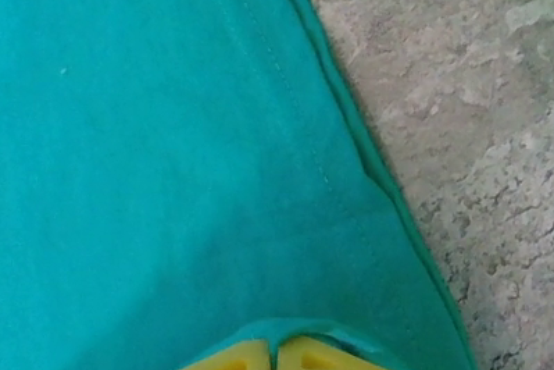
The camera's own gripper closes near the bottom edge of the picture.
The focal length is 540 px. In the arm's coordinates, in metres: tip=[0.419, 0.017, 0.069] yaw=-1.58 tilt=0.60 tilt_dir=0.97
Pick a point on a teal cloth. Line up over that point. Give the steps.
Teal cloth: at (102, 159)
Going straight down, the gripper lands at: (373, 277)
Offset right in the image: about -0.090 m
Offset up in the image: about 0.027 m
Image right, in the arm's axes = (cos(yaw), sin(yaw)) = (cos(-1.58), sin(-1.58)) = (-0.009, -1.000)
Image up, in the arm's axes = (-sin(yaw), cos(yaw)) = (1.000, -0.009)
Move = offset right * image right + offset up * image up = -0.090 * (-0.009, -1.000) + 0.027 * (1.000, -0.009) = (0.028, 0.090) m
Target = tip + move = (0.419, 0.017) + (0.028, 0.090) = (0.447, 0.107) m
Length of the move = sqrt(0.028^2 + 0.090^2) = 0.094 m
Lined up already (within 0.02 m)? 0.094 >= 0.02, so no
